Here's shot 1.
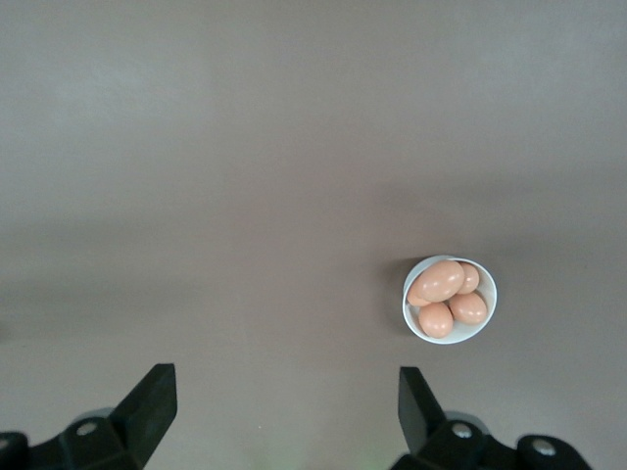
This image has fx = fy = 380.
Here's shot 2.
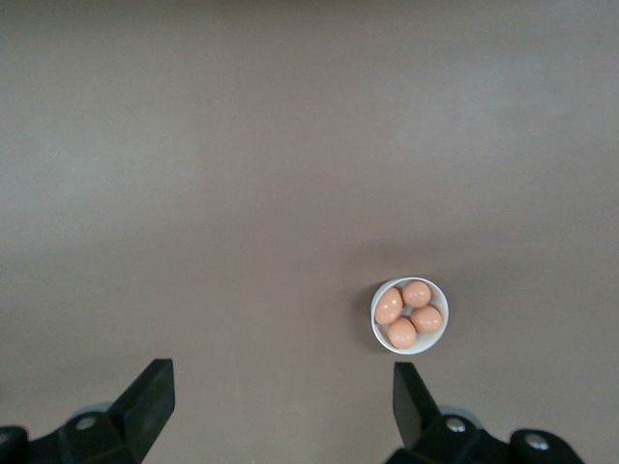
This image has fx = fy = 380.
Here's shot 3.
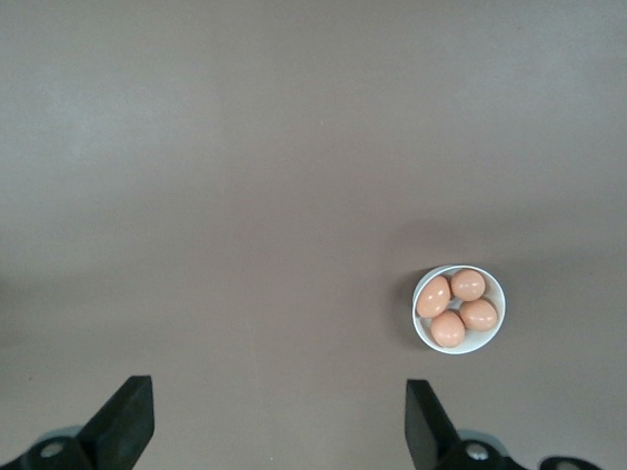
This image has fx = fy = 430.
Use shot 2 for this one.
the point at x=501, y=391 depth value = 64.2 cm.
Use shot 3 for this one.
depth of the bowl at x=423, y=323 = 58.7 cm.
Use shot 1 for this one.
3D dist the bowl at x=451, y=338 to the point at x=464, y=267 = 10.1 cm.
